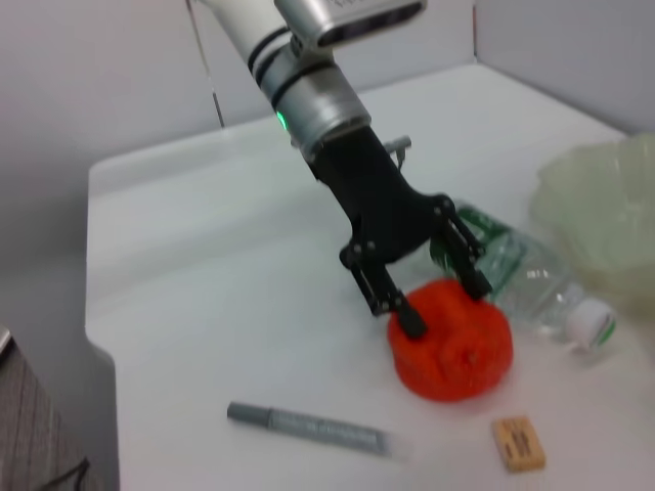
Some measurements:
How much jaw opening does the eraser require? Around 2.4 cm, I'd say.
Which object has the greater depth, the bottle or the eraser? The bottle is farther.
